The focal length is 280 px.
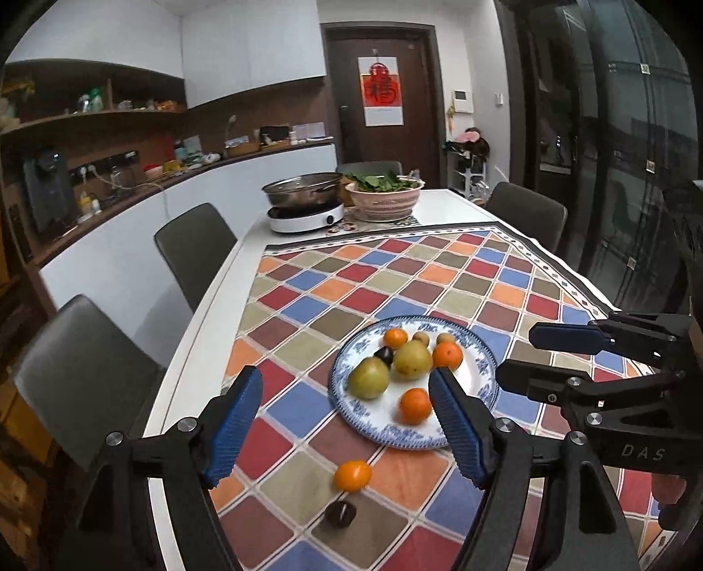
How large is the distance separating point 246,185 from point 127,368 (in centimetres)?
158.6

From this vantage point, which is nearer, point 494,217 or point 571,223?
point 494,217

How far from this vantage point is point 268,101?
1745 millimetres

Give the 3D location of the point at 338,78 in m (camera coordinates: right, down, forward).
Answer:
(-0.097, -1.751, 1.863)

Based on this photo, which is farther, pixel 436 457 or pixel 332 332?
pixel 332 332

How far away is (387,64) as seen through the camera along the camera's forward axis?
1.815 m

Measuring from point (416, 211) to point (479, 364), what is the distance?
69.4 cm

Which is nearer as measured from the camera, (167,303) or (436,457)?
(436,457)

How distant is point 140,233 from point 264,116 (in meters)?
1.441

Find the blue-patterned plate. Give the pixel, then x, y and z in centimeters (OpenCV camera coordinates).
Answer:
(480, 352), at (17.9, 9.0, 34.4)

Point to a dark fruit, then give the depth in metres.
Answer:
[340, 514], 0.181 metres

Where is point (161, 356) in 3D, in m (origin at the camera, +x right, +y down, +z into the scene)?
(-0.807, 0.293, 0.945)

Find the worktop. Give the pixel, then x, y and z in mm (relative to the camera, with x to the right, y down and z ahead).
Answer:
[205,325], at (-281, 74, 477)

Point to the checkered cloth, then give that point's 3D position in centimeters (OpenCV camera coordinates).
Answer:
[439,281], at (17.3, -1.0, 53.0)

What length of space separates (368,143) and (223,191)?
1277 mm

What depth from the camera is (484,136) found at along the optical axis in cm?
187.2

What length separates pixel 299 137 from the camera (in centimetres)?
190.6

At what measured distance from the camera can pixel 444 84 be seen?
1794mm

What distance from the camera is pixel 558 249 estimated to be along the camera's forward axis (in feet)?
4.818

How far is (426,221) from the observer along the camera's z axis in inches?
32.91

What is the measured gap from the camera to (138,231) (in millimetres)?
884
